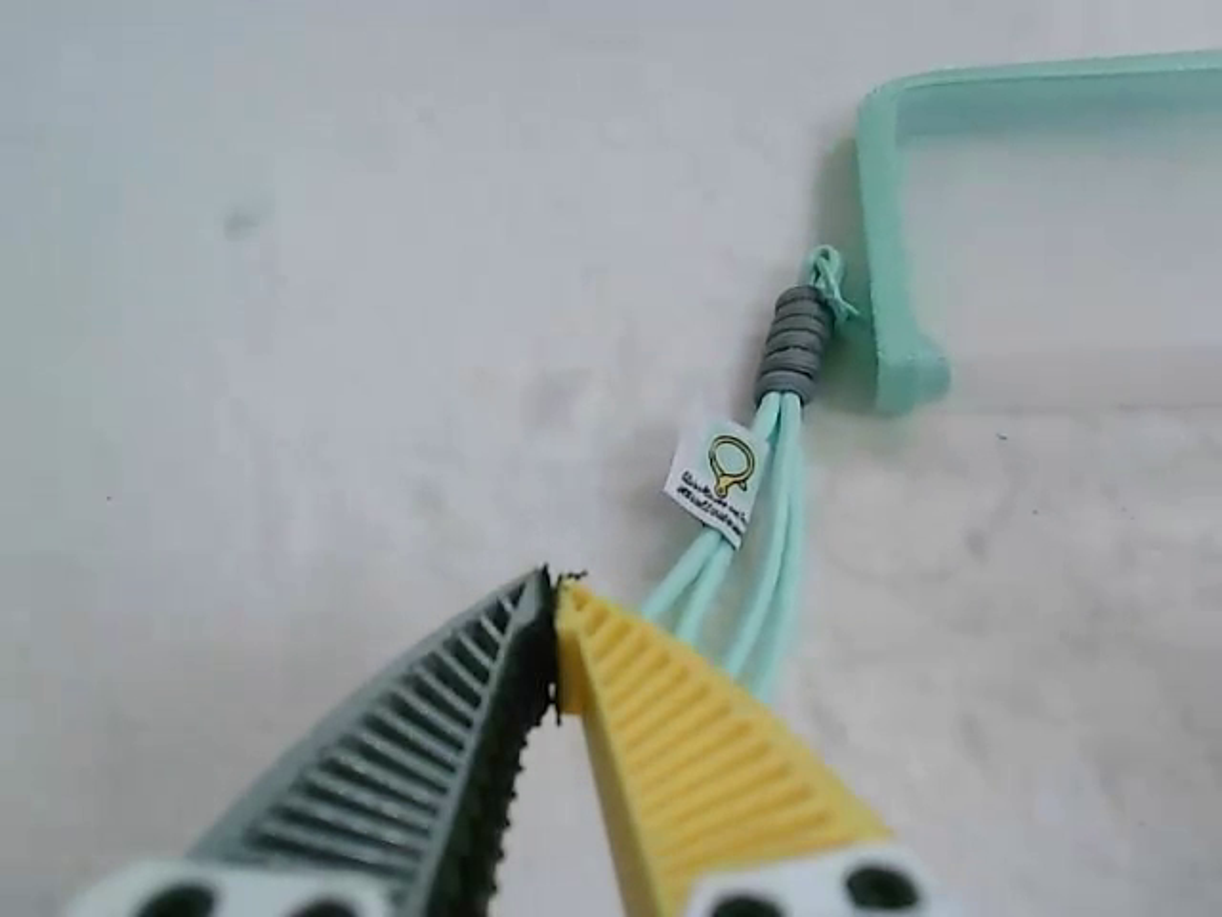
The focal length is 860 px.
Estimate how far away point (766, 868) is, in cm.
7.9
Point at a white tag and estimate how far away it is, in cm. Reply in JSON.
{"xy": [718, 463], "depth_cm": 21.3}
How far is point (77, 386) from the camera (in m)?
0.262
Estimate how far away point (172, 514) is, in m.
0.237
